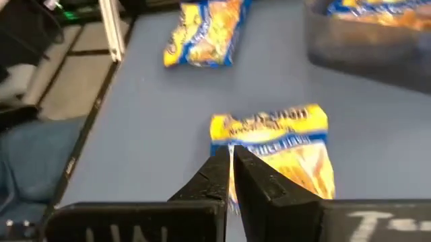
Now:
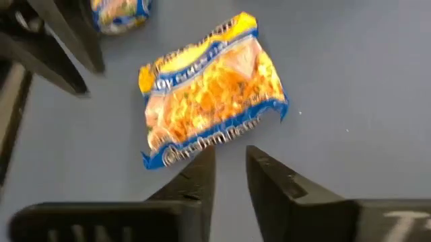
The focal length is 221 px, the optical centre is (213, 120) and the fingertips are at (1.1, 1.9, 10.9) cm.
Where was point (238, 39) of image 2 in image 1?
[310, 139]
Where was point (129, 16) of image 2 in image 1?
[216, 64]
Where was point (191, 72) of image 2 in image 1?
[263, 150]
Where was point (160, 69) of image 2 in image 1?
[236, 133]
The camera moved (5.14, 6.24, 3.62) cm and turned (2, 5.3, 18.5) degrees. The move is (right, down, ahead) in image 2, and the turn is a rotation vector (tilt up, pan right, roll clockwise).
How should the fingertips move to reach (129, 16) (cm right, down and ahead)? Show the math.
In image 1: (216, 64)
Lens distortion: small
With the camera's turn undone = (216, 64) rotated by (-2, -5.3, -18.5) degrees = (179, 77)
Parallax in y = 77 - 16 = 61 px
Pixels from centre = 77 - 120 = -43 px
Depth = (focal length · move down - pixels from centre · move ahead) / parallax = (221 · 6.24 - (-43) · 3.62) / 61 = (1379.04 - (-155.66)) / 61 = 1534.7 / 61 = 25.2 cm
Right of the camera ≈ -9.7 cm
Down from the camera ≈ -12.0 cm
Offset = (right, down, depth) - fingertips = (-9.7, -12.0, 25.2) - (1.1, 1.9, 10.9) = (-10.8, -13.9, 14.3) cm
Between the fingers? no
